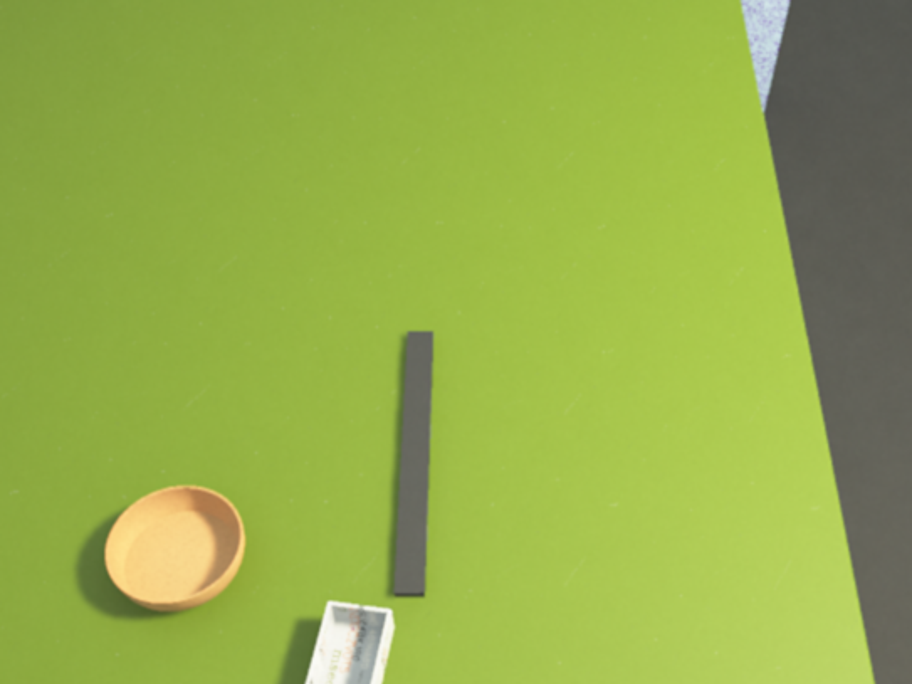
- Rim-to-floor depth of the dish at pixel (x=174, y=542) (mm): 27
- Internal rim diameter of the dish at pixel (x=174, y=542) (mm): 107
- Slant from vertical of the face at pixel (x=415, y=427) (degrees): 90
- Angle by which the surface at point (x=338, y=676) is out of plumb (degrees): 90
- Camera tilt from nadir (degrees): 41
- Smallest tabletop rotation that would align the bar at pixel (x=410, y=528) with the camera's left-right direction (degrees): 89
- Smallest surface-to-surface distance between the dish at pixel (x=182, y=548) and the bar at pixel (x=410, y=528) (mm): 125
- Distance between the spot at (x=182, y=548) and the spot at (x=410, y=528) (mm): 192
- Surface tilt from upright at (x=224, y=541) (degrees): 90
